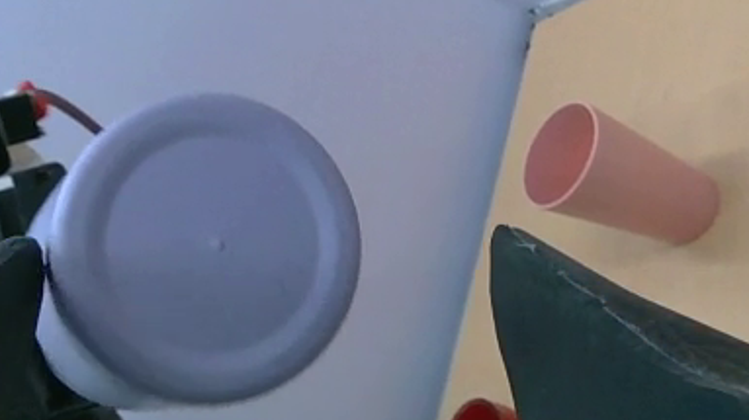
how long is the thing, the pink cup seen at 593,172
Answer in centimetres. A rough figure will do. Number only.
14
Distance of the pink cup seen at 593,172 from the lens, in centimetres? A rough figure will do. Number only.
55
